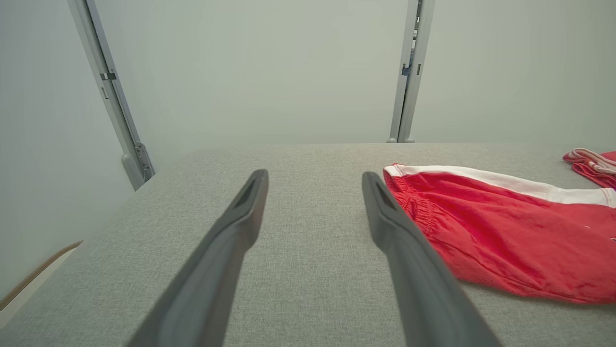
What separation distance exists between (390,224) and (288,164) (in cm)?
36.2

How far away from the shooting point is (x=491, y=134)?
0.882 meters

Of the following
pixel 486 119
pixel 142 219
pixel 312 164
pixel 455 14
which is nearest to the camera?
pixel 142 219

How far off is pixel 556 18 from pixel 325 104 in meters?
0.782

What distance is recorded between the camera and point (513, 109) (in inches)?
32.88

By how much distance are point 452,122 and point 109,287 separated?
1.015m

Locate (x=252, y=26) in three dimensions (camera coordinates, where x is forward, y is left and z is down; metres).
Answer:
(0.738, 0.173, -0.440)

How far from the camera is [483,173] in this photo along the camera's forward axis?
0.991ft

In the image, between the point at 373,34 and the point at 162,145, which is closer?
the point at 373,34

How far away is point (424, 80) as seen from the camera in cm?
80.1

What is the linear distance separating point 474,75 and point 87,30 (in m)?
1.249

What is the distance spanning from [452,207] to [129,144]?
101.3 cm

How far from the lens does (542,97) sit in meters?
0.812

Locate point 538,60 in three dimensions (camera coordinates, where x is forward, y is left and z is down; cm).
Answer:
(75.6, -78.1, -35.5)

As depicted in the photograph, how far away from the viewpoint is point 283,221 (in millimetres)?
300

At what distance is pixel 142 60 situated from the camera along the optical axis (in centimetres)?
77.9

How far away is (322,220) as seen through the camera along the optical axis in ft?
0.987

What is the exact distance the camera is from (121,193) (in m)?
0.774

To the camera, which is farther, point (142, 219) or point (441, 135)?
point (441, 135)

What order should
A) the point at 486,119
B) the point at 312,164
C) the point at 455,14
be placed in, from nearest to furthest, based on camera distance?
the point at 312,164, the point at 455,14, the point at 486,119

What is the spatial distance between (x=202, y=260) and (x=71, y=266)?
0.336 meters

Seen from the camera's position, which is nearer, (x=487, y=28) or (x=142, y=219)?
(x=142, y=219)

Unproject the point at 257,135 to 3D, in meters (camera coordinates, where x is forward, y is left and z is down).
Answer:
(0.909, 0.192, -0.119)
